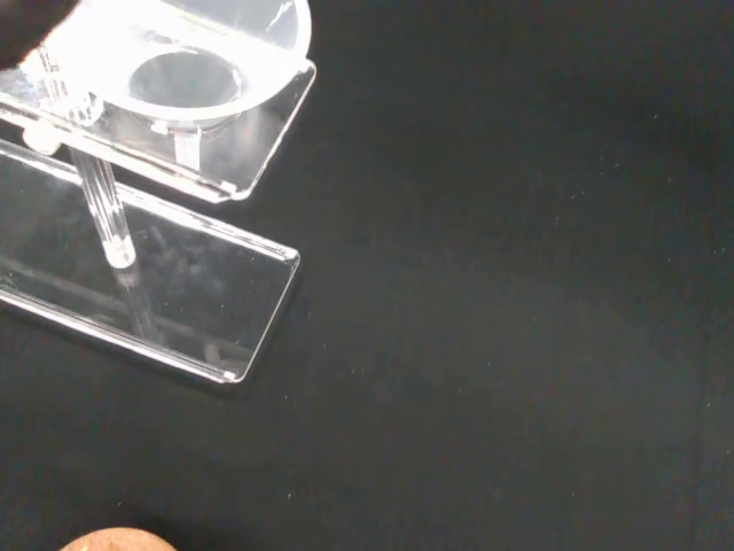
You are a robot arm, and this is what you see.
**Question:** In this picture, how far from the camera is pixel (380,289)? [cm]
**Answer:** 44.9 cm or so.

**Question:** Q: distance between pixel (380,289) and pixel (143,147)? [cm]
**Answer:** The distance is about 21.5 cm.

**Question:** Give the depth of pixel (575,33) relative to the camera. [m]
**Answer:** It's roughly 0.592 m from the lens.

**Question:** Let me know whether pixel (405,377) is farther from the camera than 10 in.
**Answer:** yes

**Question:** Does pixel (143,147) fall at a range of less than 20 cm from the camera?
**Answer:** no

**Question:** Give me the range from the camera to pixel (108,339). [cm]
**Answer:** Its depth is about 40.7 cm.

